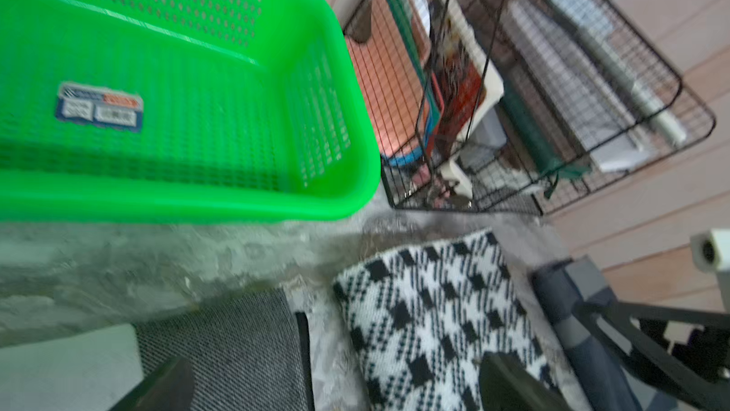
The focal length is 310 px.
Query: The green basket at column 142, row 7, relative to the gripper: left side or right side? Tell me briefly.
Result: The answer is left.
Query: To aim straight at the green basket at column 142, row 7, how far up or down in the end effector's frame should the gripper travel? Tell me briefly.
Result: Around 10.3 cm up, I think.
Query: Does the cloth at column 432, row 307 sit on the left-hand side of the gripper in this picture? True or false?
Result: false
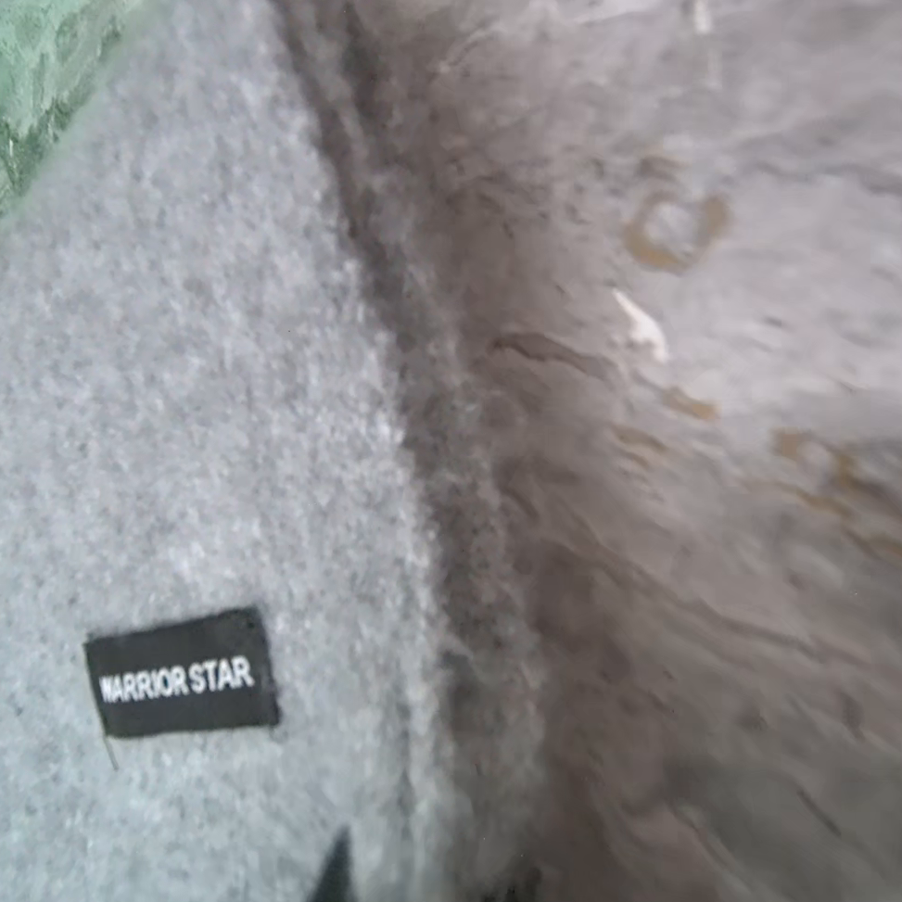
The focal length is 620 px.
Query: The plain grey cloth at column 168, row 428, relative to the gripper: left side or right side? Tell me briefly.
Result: The answer is left.
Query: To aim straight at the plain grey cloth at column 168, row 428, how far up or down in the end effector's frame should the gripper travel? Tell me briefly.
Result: Around 4.9 cm up, I think.
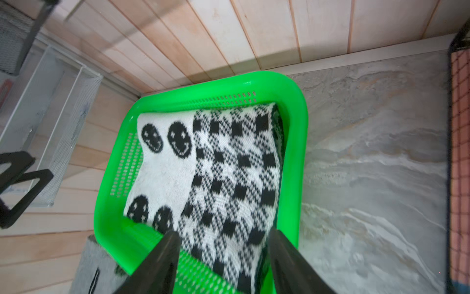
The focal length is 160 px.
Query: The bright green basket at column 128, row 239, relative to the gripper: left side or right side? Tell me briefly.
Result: The answer is left.
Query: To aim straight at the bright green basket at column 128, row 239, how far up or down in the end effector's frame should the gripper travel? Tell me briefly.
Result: Around 17.0 cm down, I think.
